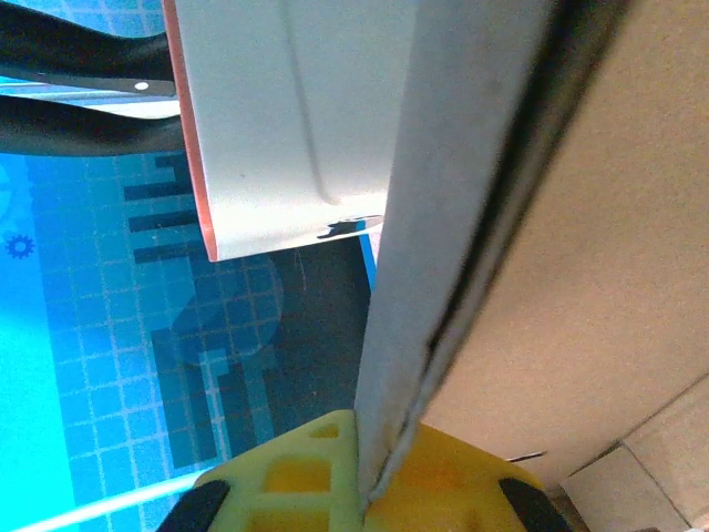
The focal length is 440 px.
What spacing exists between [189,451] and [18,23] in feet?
1.627

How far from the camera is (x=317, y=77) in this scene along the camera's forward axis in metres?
0.196

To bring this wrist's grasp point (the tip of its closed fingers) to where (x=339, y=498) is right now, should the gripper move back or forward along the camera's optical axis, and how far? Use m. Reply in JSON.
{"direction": "back", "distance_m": 0.034}

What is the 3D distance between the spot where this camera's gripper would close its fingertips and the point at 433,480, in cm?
3.0

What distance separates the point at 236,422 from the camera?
1.845ft

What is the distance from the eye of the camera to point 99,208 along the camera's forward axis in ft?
1.828

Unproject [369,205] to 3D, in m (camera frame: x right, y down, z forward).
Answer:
(0.007, -0.033, 0.222)

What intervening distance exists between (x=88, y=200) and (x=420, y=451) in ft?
2.011

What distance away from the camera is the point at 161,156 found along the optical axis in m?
0.589

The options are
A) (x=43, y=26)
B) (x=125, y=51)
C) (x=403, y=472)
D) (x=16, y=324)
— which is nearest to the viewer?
(x=403, y=472)

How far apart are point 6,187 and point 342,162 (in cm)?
54.5

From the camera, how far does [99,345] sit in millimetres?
533

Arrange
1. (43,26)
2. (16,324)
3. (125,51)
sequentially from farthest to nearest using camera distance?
(16,324) → (125,51) → (43,26)

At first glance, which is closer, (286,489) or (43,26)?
(286,489)

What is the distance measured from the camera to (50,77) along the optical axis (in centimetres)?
19.4

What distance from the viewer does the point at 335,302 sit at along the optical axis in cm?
62.4

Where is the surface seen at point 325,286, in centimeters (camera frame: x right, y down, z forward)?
(-4.4, 2.3, 62.3)

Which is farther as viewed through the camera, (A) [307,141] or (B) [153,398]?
(B) [153,398]

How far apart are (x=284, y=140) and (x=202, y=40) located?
0.053m

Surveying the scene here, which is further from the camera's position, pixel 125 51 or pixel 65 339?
pixel 65 339

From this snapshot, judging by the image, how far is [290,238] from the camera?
0.239 metres

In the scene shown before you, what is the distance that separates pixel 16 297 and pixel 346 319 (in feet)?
1.351

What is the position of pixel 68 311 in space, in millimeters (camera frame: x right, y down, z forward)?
(-355, 51, 529)

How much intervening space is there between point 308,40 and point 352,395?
49.9 cm

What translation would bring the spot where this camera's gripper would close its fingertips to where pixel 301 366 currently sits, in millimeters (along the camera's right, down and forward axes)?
(-76, 97, 504)

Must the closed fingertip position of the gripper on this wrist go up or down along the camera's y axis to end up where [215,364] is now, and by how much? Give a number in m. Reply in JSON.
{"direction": "down", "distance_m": 0.088}

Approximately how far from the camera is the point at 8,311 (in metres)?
0.513
